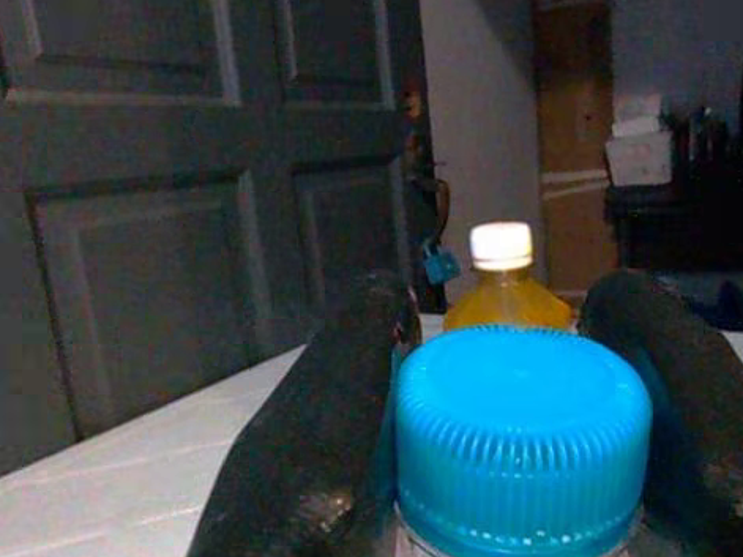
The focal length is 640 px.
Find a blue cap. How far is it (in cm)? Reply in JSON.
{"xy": [522, 442], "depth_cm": 6.2}
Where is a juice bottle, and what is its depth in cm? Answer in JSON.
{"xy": [502, 276], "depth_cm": 31.1}
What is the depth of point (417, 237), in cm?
114.2
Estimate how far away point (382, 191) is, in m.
1.058
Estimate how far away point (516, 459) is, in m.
0.062
